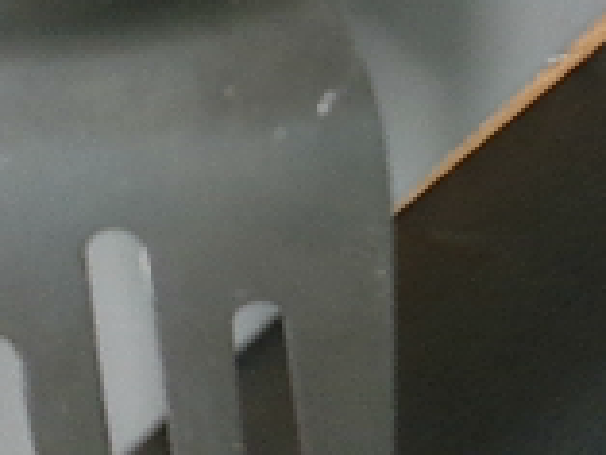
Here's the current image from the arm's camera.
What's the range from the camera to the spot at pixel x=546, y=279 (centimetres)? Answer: Roughly 35.5 cm
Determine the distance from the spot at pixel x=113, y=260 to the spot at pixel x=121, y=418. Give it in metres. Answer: Roughly 0.026 m
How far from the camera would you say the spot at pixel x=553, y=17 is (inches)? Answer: Roughly 5.2 in
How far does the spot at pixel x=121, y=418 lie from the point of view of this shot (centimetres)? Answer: Roughly 16.0 cm
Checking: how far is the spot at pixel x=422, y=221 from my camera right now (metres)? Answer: Roughly 0.424 m
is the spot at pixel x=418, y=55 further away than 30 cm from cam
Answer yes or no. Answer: No
